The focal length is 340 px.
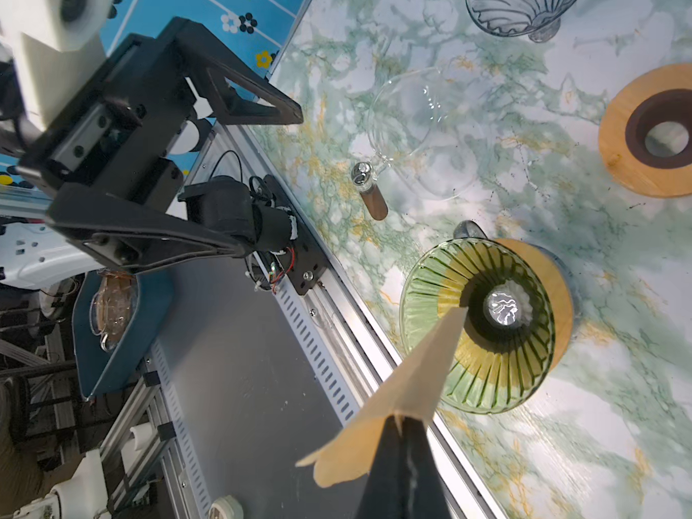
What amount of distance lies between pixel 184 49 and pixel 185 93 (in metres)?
0.03

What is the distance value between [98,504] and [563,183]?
106.5cm

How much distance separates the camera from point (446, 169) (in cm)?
38.3

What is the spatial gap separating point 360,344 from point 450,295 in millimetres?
241

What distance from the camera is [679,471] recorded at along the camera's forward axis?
240 millimetres

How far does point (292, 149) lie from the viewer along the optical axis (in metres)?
0.57

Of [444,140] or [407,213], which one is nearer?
[444,140]

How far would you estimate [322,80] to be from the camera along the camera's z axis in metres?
0.53

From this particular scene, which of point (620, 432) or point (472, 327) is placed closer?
point (472, 327)

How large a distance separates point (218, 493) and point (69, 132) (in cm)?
61.6

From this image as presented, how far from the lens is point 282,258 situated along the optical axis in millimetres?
546

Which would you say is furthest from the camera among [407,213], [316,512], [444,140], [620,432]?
[316,512]

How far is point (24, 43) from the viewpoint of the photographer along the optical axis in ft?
0.50

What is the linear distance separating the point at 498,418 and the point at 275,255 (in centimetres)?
38.1

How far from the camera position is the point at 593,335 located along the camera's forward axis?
282 mm

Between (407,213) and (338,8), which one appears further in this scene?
(338,8)

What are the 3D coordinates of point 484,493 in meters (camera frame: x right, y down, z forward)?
(0.143, 0.224, 0.344)

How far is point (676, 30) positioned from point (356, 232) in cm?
38.1

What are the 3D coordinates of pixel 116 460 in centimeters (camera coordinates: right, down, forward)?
(-50.3, 41.9, 88.7)

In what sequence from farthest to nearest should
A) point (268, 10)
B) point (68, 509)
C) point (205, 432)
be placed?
point (68, 509) > point (205, 432) > point (268, 10)

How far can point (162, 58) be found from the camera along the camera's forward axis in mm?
213

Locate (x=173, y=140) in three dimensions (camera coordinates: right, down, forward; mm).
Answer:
(-115, -78, 251)

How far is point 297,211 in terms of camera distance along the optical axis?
55.1 centimetres
